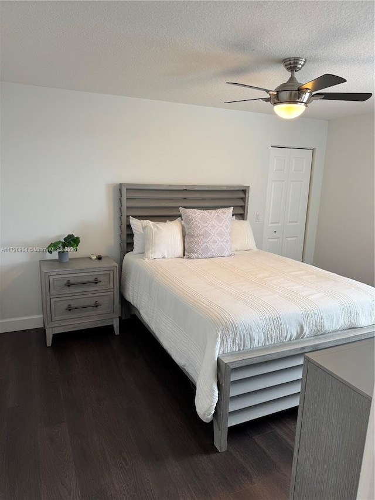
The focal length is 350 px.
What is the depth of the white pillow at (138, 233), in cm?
361.7
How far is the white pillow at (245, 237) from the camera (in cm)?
394.9
